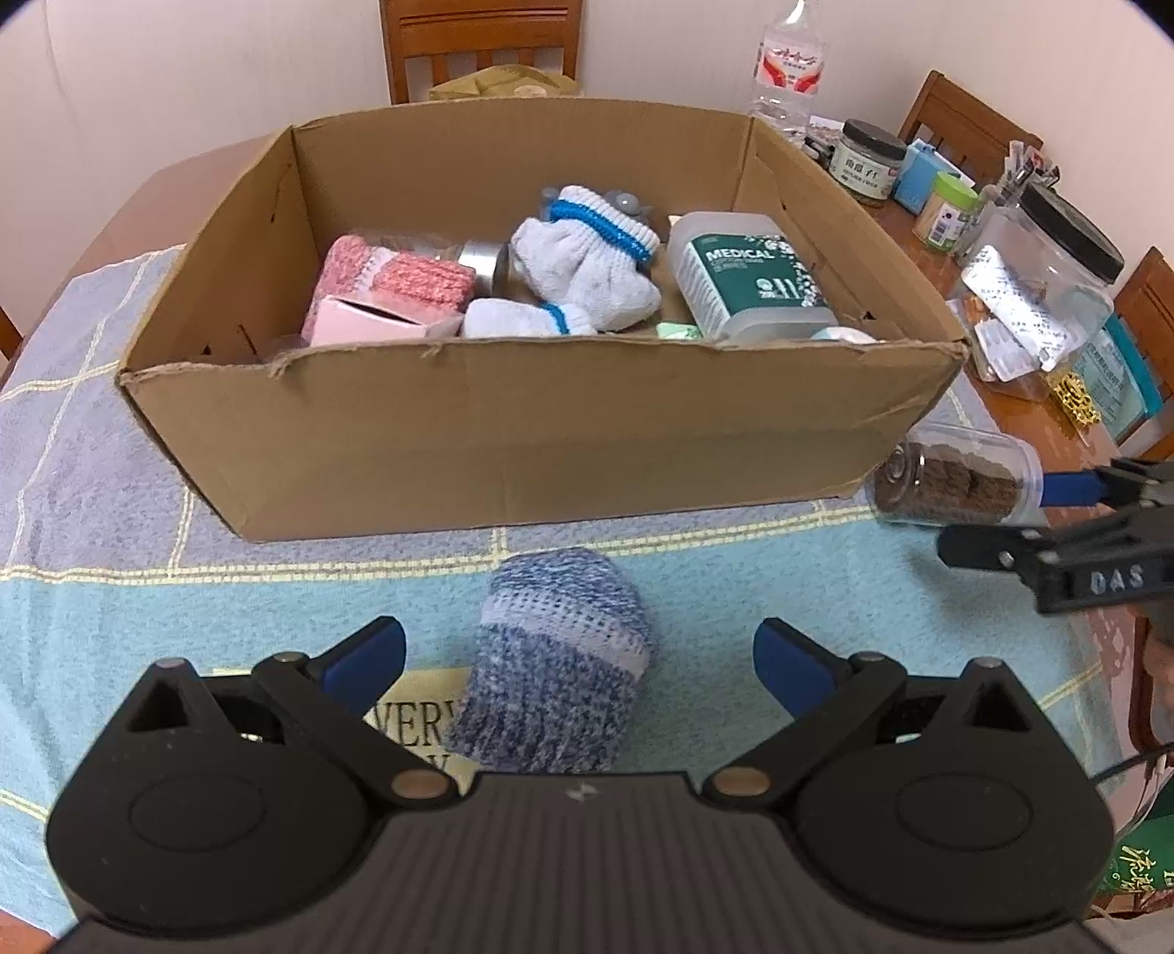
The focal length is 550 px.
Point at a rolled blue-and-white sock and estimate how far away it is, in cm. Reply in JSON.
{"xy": [555, 664], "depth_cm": 15.7}
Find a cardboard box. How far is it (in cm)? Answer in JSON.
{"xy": [529, 439], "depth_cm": 16.5}
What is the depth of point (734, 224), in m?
0.251
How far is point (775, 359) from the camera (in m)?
0.147
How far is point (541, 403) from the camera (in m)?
0.150
